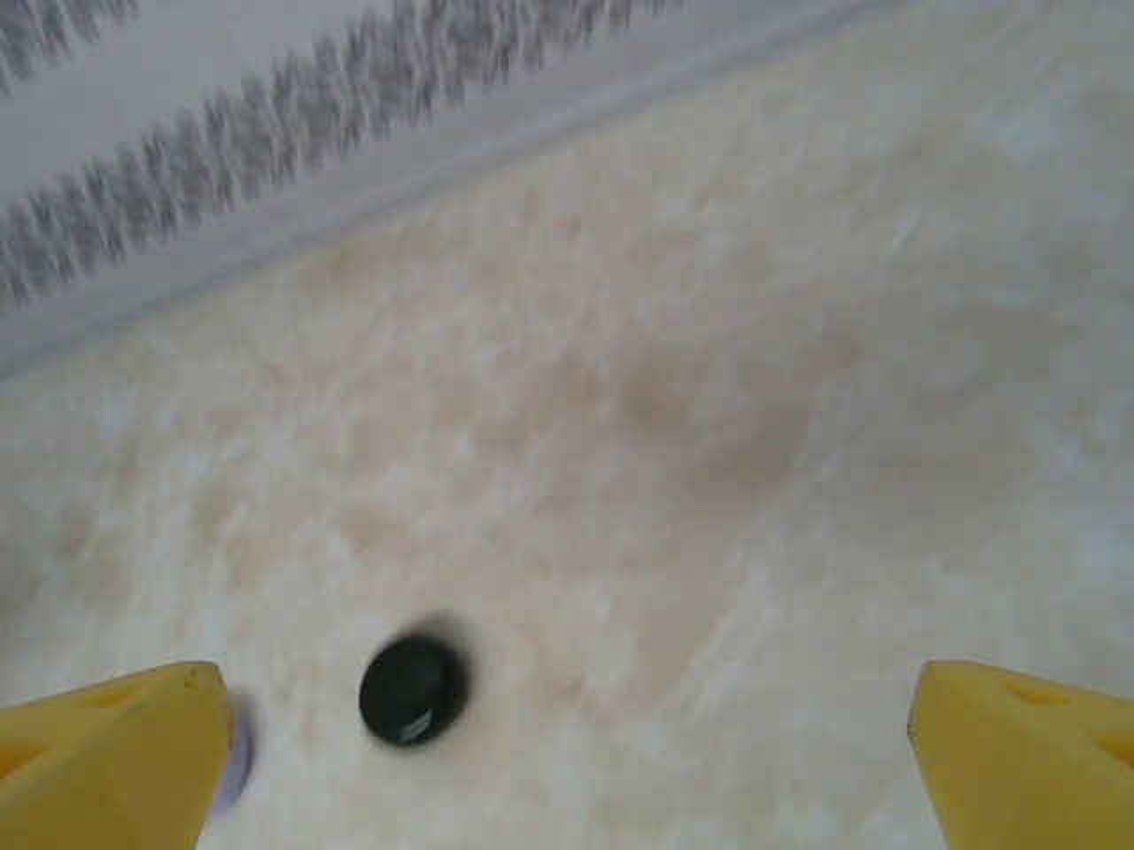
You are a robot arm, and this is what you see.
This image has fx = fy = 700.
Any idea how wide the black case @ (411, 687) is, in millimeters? 45 mm
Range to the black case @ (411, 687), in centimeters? 29.2 cm
